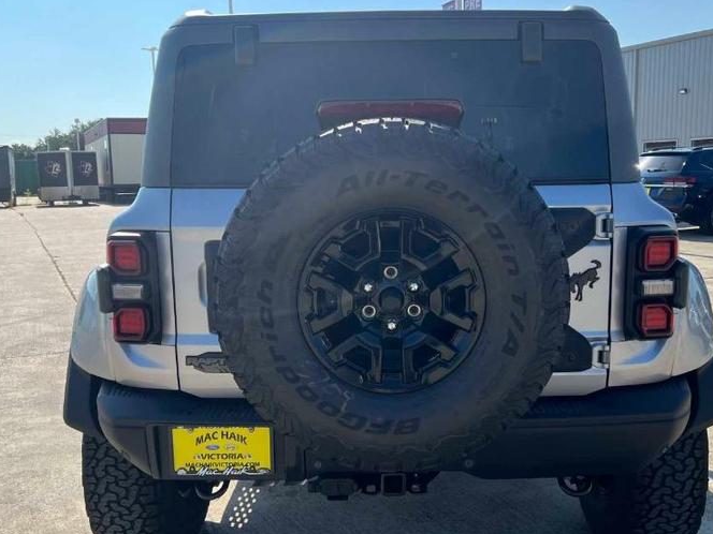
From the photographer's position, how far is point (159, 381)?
220 centimetres

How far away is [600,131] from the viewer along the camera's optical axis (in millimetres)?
2252

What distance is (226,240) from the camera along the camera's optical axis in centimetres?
184

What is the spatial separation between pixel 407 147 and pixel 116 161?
1340 inches

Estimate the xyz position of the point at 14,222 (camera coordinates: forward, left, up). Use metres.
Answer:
(21.61, 10.50, 1.37)

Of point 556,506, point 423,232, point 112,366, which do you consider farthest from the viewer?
point 556,506

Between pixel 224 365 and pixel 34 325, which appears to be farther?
pixel 34 325

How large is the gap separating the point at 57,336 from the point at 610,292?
18.9 ft

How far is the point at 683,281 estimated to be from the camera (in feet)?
6.91

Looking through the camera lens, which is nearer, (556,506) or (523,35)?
(523,35)

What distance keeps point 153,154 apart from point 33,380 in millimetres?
3627

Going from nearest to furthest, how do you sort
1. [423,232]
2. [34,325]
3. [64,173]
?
[423,232] < [34,325] < [64,173]

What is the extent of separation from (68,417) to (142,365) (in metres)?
0.39

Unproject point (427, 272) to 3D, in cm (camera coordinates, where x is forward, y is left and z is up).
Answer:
(187, -20, -2)

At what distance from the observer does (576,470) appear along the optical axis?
208 cm

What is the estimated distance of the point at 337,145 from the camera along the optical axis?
180 cm

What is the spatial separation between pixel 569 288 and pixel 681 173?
12700 mm

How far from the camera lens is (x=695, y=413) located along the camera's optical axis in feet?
7.32

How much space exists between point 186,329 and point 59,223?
67.7 ft

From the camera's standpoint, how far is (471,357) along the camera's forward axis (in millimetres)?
1821

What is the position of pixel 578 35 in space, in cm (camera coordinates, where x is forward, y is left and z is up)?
(230, -75, 79)

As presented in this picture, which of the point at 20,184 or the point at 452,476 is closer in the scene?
the point at 452,476

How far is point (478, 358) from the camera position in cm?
181
